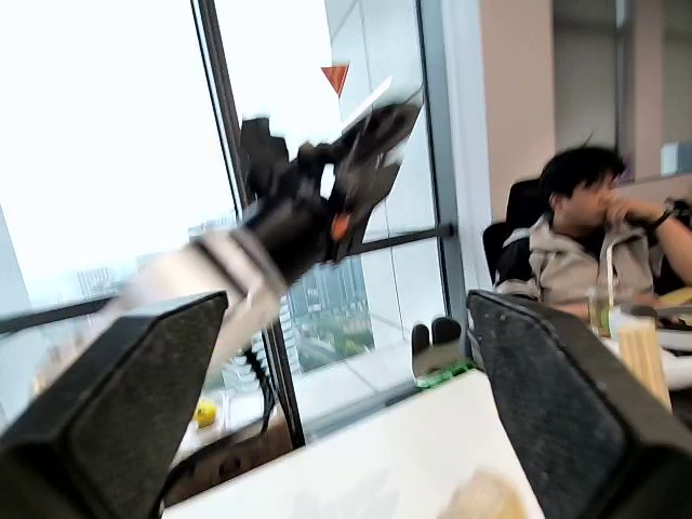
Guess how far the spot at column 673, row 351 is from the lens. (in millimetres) roughly 518 millimetres
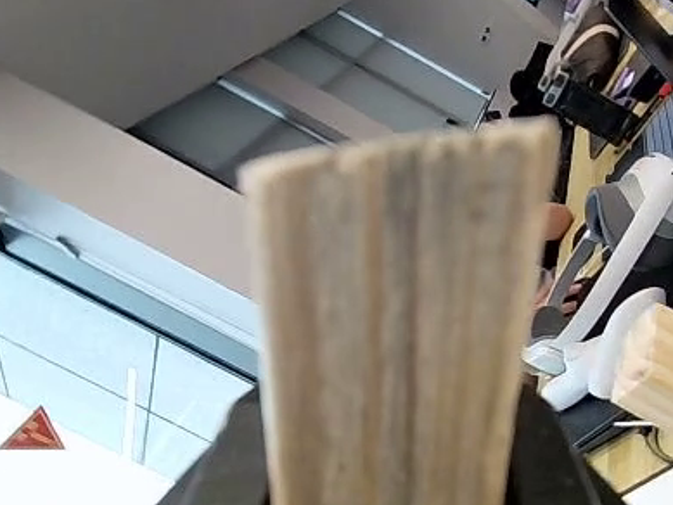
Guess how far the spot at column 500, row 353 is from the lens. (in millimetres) roughly 55 millimetres
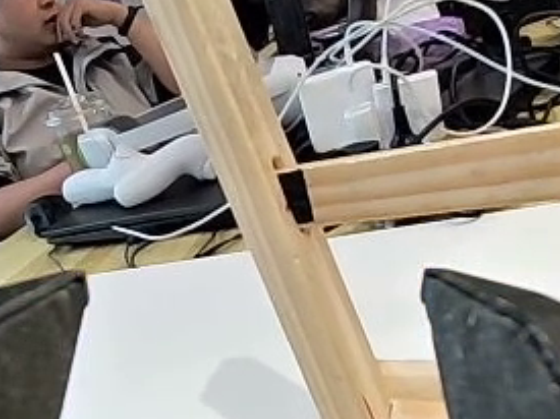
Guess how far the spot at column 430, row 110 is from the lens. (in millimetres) roughly 582 millimetres
